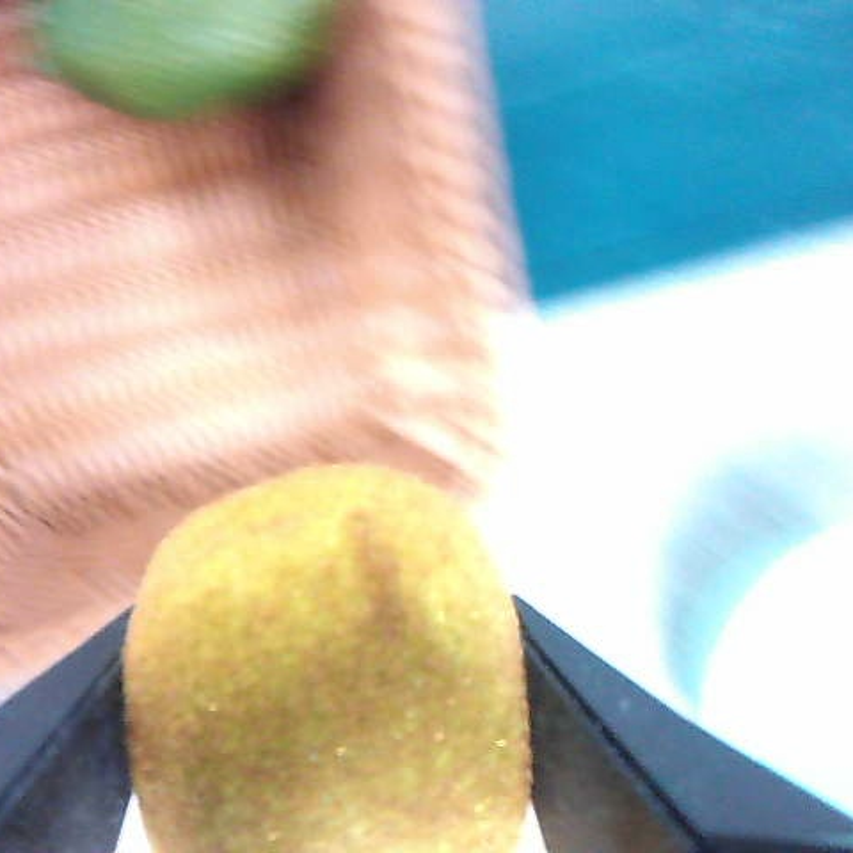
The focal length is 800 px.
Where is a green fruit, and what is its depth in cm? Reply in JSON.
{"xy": [324, 658], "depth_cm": 8.9}
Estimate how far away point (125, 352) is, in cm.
26.9
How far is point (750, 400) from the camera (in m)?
0.299
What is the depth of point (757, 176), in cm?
28.7
